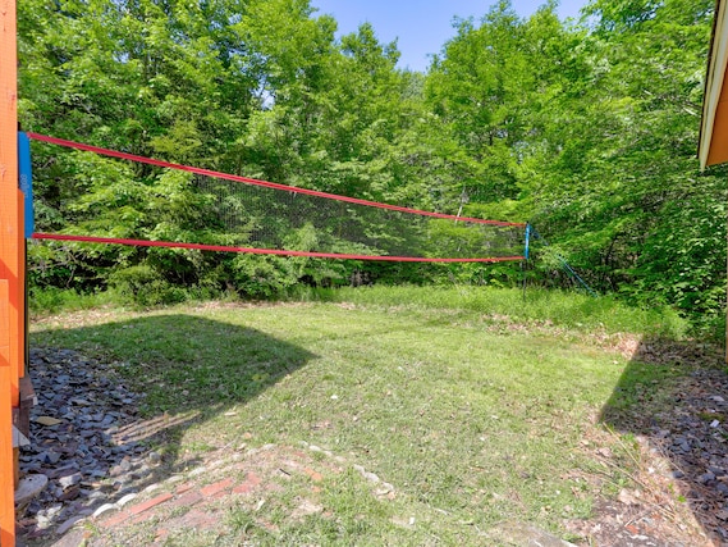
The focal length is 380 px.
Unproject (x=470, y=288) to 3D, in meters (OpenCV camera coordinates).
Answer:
(2.76, 0.40, 9.94)

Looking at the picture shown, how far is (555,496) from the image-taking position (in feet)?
7.27

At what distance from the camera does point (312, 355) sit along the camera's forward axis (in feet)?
15.4

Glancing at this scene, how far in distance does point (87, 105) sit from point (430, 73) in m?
9.85

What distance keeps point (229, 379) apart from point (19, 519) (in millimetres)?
2090

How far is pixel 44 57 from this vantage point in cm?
768

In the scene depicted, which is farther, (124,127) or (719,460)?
(124,127)

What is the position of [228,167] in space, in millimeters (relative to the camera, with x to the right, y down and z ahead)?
(-3218, -2520, 9129)

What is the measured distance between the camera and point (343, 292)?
10403mm

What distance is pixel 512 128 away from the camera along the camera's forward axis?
10.8m

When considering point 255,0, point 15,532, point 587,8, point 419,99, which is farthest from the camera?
point 419,99

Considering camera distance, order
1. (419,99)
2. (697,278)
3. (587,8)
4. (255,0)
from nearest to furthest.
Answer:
(697,278) < (587,8) < (255,0) < (419,99)

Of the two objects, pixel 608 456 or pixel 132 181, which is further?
pixel 132 181

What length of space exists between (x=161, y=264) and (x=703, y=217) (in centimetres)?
1001

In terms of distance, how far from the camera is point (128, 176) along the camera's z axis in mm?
7841

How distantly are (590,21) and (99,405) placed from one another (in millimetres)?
10218

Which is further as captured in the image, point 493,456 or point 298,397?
point 298,397

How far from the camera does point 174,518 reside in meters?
1.76

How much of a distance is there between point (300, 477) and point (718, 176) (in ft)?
24.8

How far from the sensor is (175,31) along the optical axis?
9265 millimetres

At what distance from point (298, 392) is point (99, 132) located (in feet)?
25.3

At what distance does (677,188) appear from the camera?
649 cm

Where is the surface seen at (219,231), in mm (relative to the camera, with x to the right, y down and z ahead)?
(-3287, -959, 8746)
